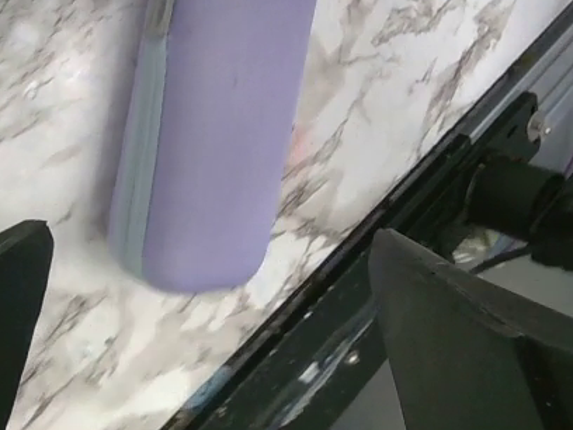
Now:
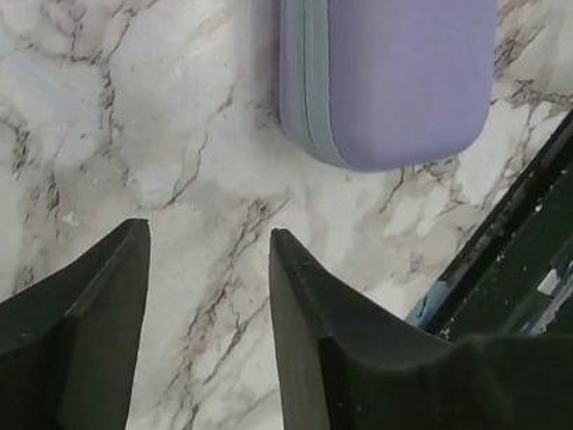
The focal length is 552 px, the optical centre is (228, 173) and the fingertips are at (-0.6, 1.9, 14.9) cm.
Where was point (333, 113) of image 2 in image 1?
[146, 243]
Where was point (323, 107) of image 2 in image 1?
[140, 237]
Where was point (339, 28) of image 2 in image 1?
[161, 185]
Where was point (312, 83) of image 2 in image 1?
[136, 220]
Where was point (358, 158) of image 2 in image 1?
[162, 281]
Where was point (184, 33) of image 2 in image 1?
[39, 160]
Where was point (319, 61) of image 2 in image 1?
[143, 205]
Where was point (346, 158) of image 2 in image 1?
[152, 279]
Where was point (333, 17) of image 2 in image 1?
[159, 176]
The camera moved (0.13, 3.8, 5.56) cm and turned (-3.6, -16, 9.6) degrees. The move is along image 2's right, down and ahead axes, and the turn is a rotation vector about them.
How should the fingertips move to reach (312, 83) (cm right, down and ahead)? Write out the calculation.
In image 1: (136, 220)
Lens distortion: small
With the camera's turn undone = (136, 220) rotated by (3.6, 16, -9.6) degrees = (297, 187)
Shift in y = 187 - 83 = 104 px
Pixels from centre = 187 - 173 = 14 px
Depth = (focal length · move down - pixels from centre · move ahead) / shift = (552 · 3.8 - 14 · 5.56) / 104 = (2097.6 - 77.84) / 104 = 2019.76 / 104 = 19.4 cm
Right of the camera = (x - centre x) · depth / focal length = (312 - 228) · 19.4 / 552 = 3.0 cm
Down from the camera = (y - centre y) · depth / focal length = (83 - 173) · 19.4 / 552 = -3.2 cm
Offset = (right, down, depth) - fingertips = (3.0, -3.2, 19.4) - (-0.6, 1.9, 14.9) = (3.6, -5.1, 4.5) cm
Is that point where the fingertips would close? no
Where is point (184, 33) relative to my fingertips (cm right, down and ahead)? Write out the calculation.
In image 1: (39, 160)
Lens distortion: small
With the camera's turn undone = (39, 160) rotated by (3.6, 16, -9.6) degrees = (197, 144)
Shift in y = 144 - 33 = 111 px
Pixels from centre = 144 - 173 = -29 px
Depth = (focal length · move down - pixels from centre · move ahead) / shift = (552 · 3.8 - (-29) · 5.56) / 111 = (2097.6 - (-161.24)) / 111 = 2258.84 / 111 = 20.3 cm
Right of the camera = (x - centre x) · depth / focal length = (184 - 228) · 20.3 / 552 = -1.6 cm
Down from the camera = (y - centre y) · depth / focal length = (33 - 173) · 20.3 / 552 = -5.1 cm
Offset = (right, down, depth) - fingertips = (-1.6, -5.1, 20.3) - (-0.6, 1.9, 14.9) = (-1.0, -7.0, 5.4) cm
Is that point where the fingertips would close? no
